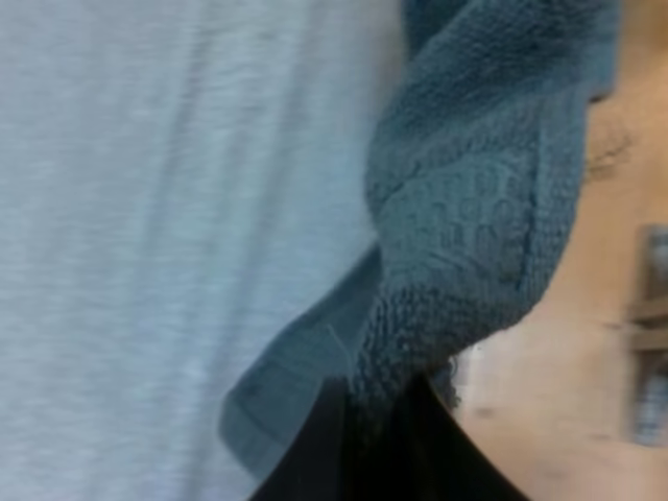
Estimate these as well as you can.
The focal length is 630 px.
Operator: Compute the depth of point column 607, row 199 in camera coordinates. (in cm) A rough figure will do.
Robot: That's 41 centimeters.
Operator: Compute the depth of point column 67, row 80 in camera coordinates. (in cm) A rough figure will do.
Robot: That's 43 centimeters.
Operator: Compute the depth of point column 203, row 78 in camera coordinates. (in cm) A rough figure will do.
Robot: That's 43 centimeters.
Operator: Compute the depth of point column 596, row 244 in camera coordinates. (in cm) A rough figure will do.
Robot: That's 40 centimeters.
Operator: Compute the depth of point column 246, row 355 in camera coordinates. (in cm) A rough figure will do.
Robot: That's 40 centimeters.
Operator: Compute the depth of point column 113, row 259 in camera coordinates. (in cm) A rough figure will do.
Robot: That's 41 centimeters.
